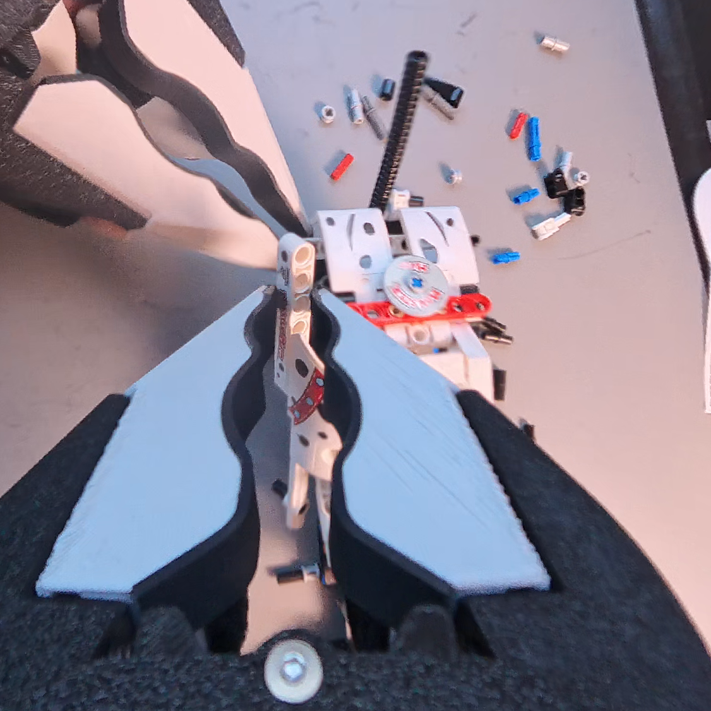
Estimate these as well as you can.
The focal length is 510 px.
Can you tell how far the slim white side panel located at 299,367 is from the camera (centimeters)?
Maybe 15.7 centimeters.
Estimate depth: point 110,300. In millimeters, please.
About 219 millimeters.
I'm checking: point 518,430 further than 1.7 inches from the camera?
Yep
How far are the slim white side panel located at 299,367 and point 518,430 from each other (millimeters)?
About 80 millimeters, straight-line.
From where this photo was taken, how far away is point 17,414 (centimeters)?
Around 20.4 centimeters.
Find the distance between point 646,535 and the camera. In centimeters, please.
The depth is 30.1 centimeters.
